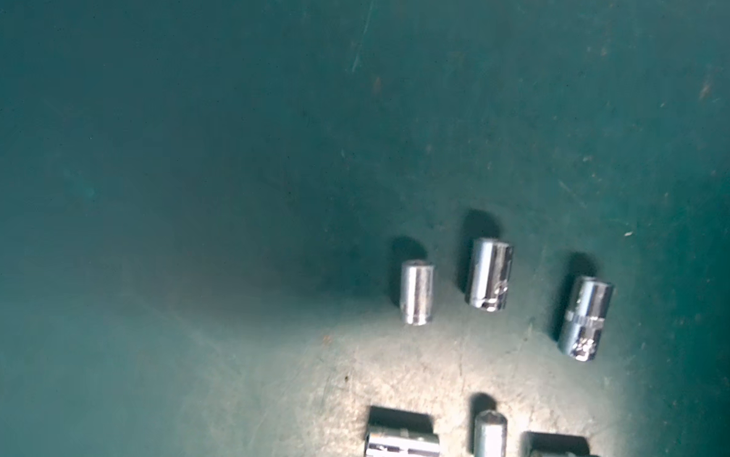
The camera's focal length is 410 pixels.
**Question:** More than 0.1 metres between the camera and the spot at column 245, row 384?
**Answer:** yes

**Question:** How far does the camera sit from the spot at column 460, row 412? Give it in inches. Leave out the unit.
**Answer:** 5.8

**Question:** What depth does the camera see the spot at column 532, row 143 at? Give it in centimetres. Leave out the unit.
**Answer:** 13.2

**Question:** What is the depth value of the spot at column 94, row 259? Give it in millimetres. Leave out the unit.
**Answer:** 138

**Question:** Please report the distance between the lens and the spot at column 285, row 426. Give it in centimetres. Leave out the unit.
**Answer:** 14.7

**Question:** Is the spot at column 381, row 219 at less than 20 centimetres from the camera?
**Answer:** yes

